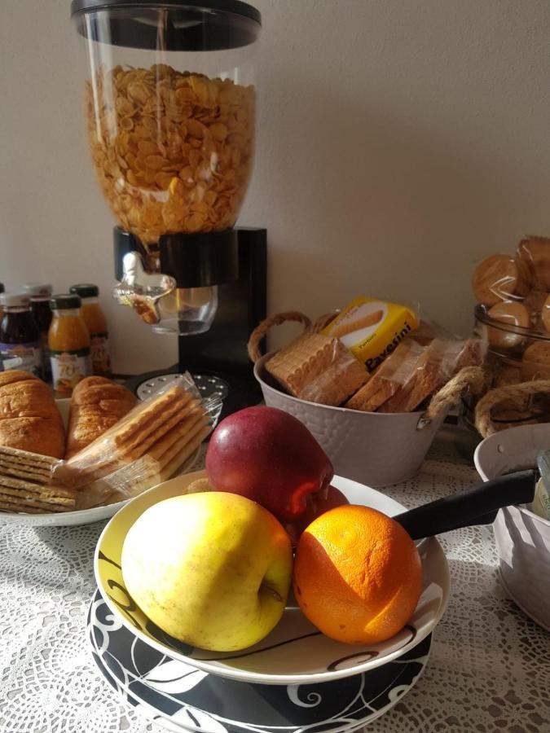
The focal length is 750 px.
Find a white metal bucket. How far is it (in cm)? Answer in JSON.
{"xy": [358, 435], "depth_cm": 60.3}
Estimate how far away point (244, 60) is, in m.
0.667
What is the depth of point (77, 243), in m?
0.881
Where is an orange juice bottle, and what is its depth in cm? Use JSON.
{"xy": [68, 344], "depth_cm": 79.2}
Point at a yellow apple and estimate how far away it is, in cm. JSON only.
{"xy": [209, 569], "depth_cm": 39.2}
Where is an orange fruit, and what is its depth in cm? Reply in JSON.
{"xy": [357, 574], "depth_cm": 40.2}
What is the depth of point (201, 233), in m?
0.635
